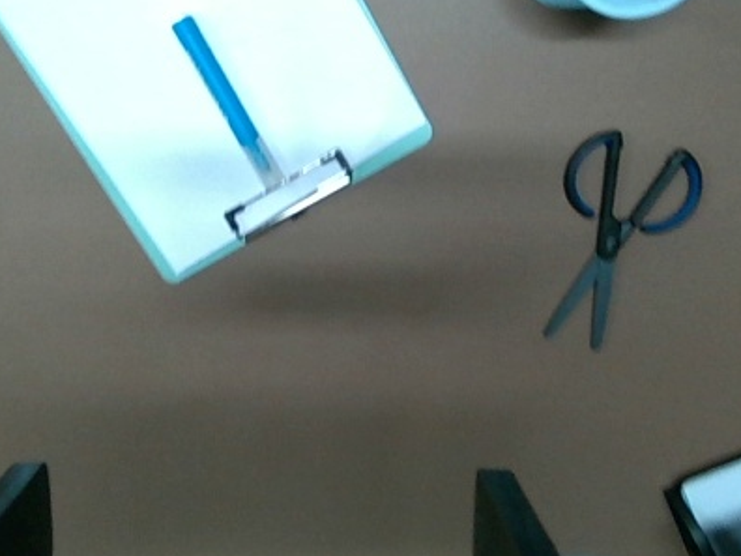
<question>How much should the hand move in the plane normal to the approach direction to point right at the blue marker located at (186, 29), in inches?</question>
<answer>3 in left and 6 in up</answer>
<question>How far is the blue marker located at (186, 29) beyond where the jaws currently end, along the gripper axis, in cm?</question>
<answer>approximately 33 cm</answer>
